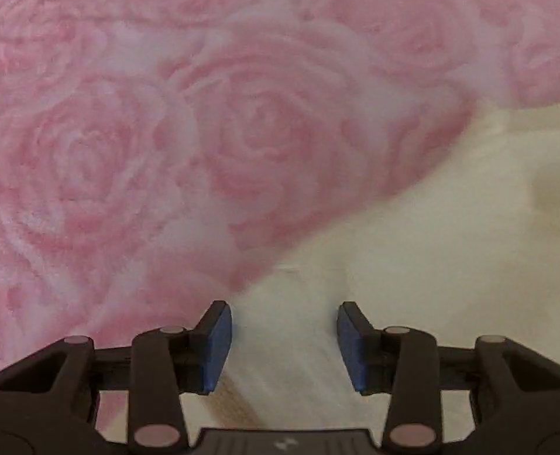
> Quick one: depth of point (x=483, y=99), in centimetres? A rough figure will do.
In this image, the depth of point (x=483, y=99) is roughly 24 cm.
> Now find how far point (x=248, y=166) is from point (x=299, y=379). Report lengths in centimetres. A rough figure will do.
The distance separating point (x=299, y=379) and point (x=248, y=166) is roughly 11 cm.
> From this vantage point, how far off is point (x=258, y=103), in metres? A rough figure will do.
Point (x=258, y=103) has a depth from the camera of 0.23 m.
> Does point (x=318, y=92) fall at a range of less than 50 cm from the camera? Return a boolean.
true
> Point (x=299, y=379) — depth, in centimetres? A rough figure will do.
Point (x=299, y=379) appears at a camera distance of 16 cm.
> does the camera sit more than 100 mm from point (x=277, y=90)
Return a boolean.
true
